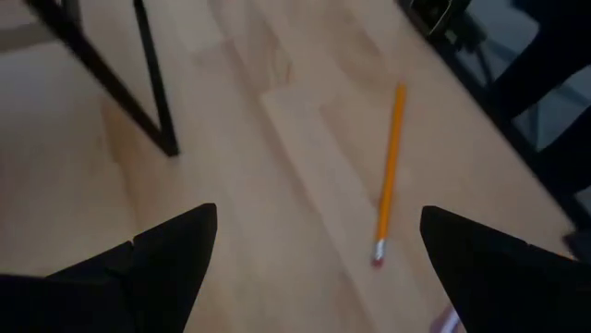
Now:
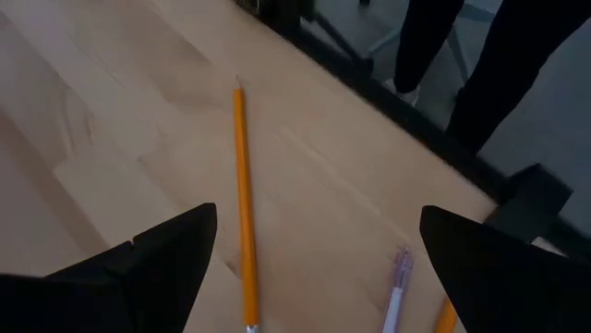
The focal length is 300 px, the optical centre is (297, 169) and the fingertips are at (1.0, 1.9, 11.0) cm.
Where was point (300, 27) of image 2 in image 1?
[455, 54]
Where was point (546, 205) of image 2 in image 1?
out of view
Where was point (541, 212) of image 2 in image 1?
out of view
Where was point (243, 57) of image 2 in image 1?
[408, 63]
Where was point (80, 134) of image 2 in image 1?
[282, 75]
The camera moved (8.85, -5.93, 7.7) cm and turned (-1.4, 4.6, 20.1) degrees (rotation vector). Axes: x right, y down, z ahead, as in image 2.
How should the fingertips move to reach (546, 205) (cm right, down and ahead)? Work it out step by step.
In image 1: out of view, so can't triangulate
Estimated depth ≈ 18.6 cm
Right of the camera ≈ 15.6 cm
Down from the camera ≈ 2.3 cm
Offset = (right, down, depth) − fingertips = (15.6, 2.3, 18.6) − (1.0, 1.9, 11.0) = (14.6, 0.4, 7.6) cm
Would closing now pinch that exact spot? no
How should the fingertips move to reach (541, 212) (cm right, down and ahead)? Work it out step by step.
In image 1: out of view, so can't triangulate
Estimated depth ≈ 18.6 cm
Right of the camera ≈ 15.3 cm
Down from the camera ≈ 2.7 cm
Offset = (right, down, depth) − fingertips = (15.3, 2.7, 18.6) − (1.0, 1.9, 11.0) = (14.3, 0.8, 7.6) cm
Would closing now pinch that exact spot? no
